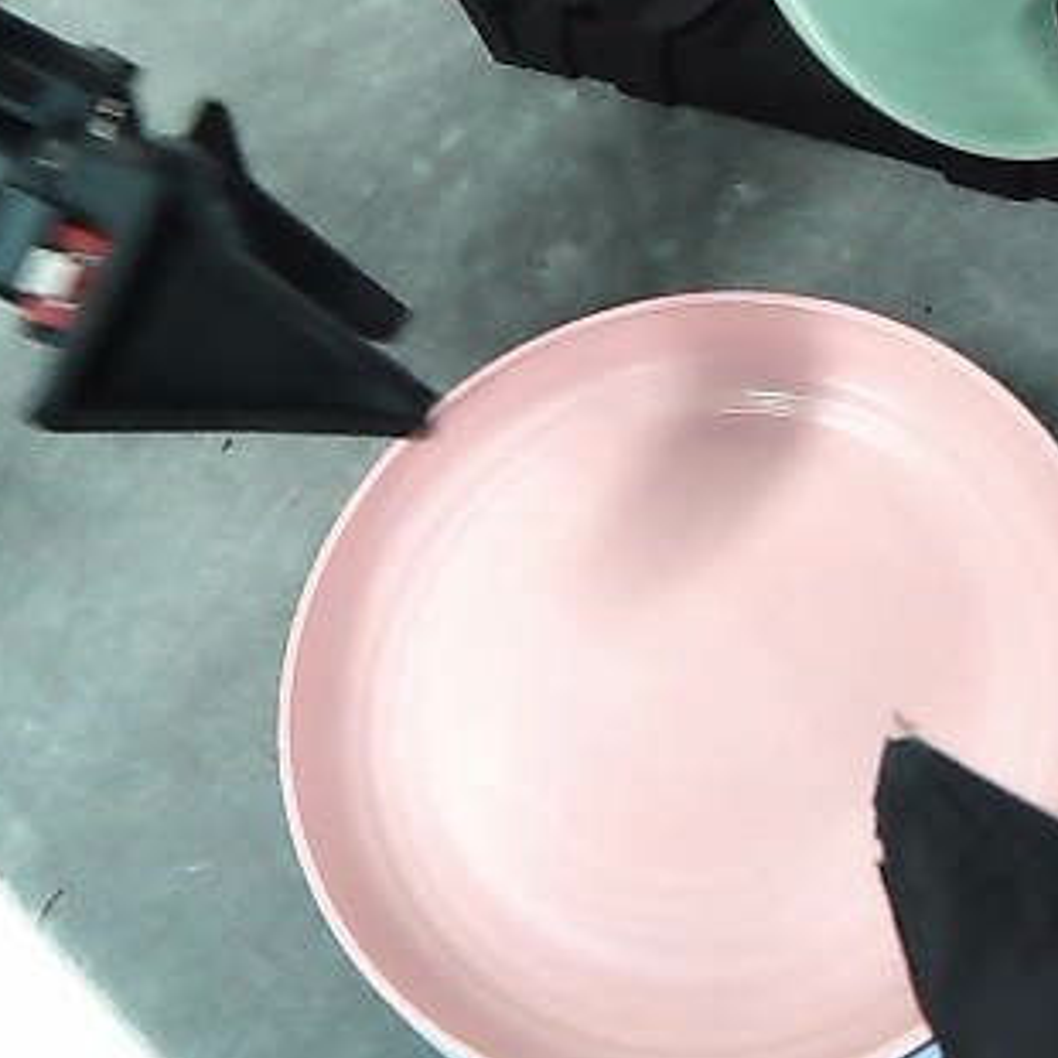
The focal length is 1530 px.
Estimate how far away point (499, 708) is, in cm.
40.5
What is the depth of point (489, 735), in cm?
40.2
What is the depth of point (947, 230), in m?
0.43
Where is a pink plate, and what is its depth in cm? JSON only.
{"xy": [718, 540], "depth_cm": 40.0}
